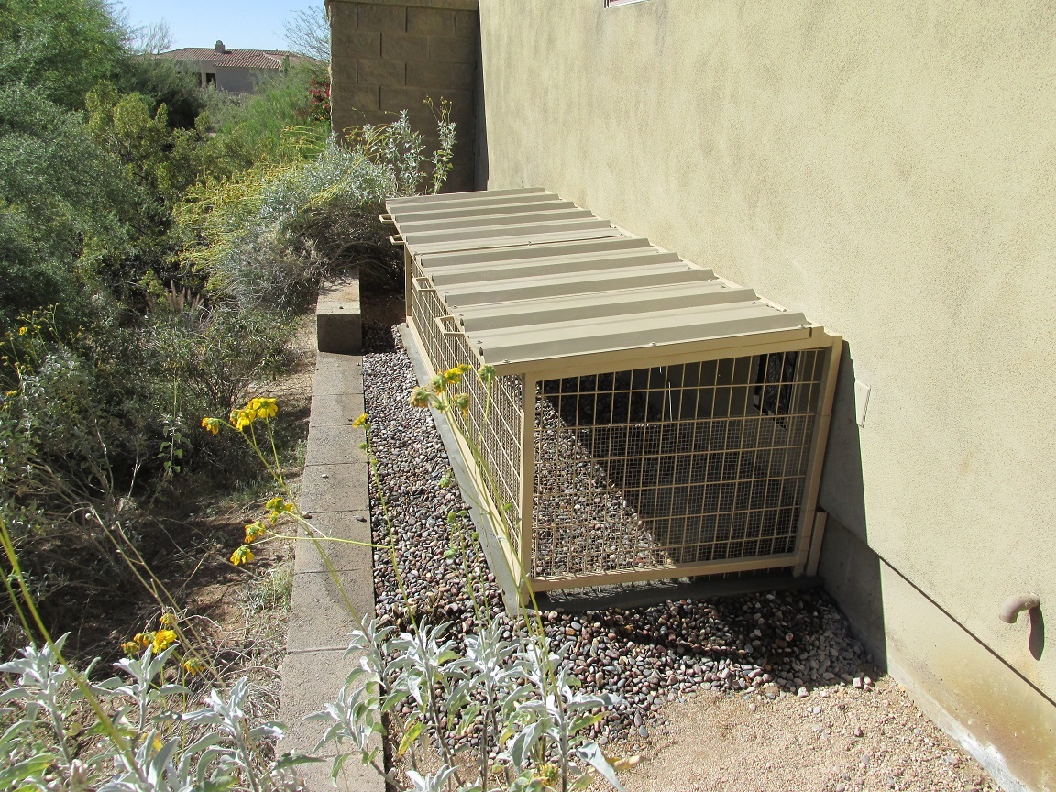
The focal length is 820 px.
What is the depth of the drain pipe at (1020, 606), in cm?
272.7
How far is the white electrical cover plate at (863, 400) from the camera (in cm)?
351.0
